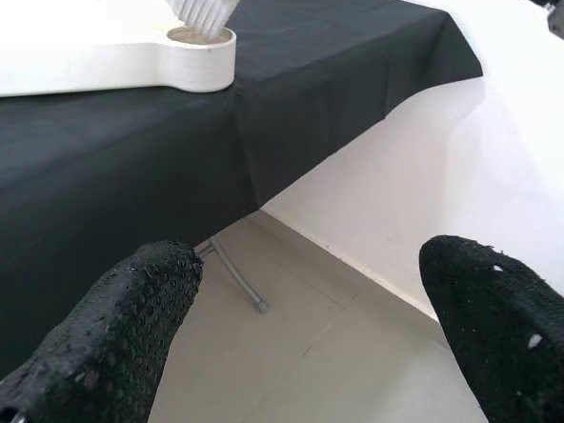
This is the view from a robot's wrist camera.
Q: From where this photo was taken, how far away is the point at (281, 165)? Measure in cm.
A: 40.7 centimetres.
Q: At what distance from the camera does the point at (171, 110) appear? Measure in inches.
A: 12.5 inches.
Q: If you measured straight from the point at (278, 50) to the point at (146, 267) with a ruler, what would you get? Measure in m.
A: 0.403 metres.
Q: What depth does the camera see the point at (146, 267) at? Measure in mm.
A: 77 millimetres.
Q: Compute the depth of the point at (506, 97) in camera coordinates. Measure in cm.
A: 65.3 centimetres.
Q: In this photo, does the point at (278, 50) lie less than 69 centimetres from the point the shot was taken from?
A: Yes.
